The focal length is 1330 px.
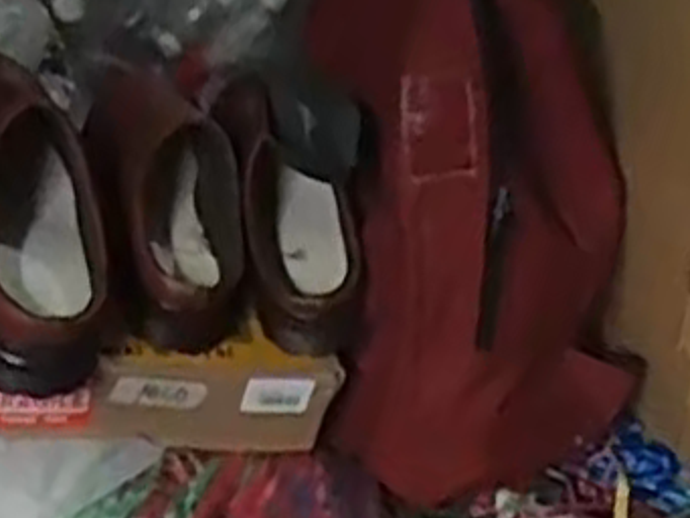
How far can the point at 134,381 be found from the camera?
871 millimetres

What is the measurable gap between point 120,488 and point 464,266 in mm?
277

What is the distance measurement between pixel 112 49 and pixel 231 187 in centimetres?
42.3

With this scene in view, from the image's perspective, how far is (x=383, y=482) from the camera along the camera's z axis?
3.386ft

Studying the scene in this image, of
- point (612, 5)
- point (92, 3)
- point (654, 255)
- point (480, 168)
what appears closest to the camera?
point (480, 168)

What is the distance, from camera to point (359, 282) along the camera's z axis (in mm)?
938

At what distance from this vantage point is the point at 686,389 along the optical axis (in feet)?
3.16

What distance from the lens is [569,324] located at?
97.9 centimetres

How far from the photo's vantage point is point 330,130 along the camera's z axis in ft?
2.97

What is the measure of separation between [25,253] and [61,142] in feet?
0.25

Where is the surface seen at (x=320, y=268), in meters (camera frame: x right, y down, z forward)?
(-0.018, 0.007, 0.959)

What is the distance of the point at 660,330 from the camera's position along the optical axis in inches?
38.85

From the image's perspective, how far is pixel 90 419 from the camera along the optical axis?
877 millimetres

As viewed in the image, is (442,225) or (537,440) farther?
(537,440)

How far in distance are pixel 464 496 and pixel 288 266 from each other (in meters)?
0.23

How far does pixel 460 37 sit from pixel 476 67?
25 mm

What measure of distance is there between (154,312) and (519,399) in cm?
28.6

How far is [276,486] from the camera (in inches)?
36.63

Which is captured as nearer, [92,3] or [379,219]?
[379,219]

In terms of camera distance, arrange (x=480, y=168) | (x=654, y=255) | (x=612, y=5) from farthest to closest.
(x=612, y=5), (x=654, y=255), (x=480, y=168)

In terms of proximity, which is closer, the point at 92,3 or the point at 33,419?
the point at 33,419

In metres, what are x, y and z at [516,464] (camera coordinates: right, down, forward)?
(0.130, 0.155, 1.005)

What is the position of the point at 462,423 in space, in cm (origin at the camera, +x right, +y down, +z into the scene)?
(8.7, 12.3, 99.0)
